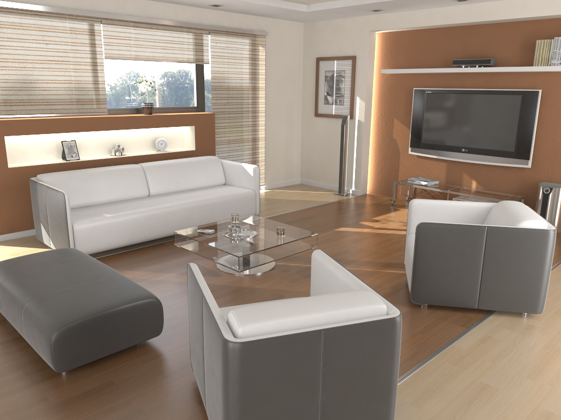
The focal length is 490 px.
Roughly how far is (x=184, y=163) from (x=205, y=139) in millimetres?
888

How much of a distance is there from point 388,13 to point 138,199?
159 inches

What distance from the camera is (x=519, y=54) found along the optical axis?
5.58 meters

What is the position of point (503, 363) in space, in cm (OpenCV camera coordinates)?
(130, 90, 283)

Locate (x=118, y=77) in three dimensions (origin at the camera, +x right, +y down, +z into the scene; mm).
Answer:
(-1945, -1590, 5837)

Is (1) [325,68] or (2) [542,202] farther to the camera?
(1) [325,68]

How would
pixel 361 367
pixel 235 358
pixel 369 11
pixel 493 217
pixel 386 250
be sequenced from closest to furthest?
pixel 235 358
pixel 361 367
pixel 493 217
pixel 386 250
pixel 369 11

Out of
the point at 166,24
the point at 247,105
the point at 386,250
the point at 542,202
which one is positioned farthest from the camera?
the point at 247,105

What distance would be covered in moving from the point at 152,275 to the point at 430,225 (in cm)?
228

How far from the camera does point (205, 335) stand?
2.12 metres

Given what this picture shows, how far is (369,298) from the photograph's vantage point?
2.02 metres

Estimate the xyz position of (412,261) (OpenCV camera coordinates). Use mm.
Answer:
(954, 373, 3503)

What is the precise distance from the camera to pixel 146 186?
5283 millimetres

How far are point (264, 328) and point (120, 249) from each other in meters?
3.25

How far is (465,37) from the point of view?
19.6 ft

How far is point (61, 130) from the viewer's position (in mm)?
5148

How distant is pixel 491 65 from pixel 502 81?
0.23 m

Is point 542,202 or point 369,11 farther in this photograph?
point 369,11

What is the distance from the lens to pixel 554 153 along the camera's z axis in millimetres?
5489

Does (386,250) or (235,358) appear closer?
(235,358)

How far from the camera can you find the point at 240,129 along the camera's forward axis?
6957 millimetres

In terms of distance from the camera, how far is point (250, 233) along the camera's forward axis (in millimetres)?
4260

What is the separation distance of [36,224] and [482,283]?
405 cm
